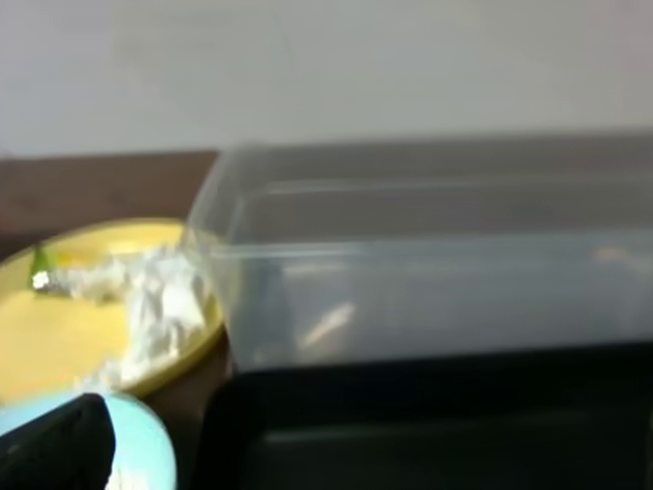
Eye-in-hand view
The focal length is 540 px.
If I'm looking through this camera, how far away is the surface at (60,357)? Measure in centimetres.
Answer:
roughly 34.3 centimetres
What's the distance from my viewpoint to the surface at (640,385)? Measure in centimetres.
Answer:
roughly 26.2 centimetres
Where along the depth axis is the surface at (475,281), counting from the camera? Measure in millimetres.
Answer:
roughly 263 millimetres
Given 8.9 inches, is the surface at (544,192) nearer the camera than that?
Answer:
nope
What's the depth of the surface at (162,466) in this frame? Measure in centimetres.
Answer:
roughly 24.1 centimetres
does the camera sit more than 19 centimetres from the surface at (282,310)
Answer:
yep
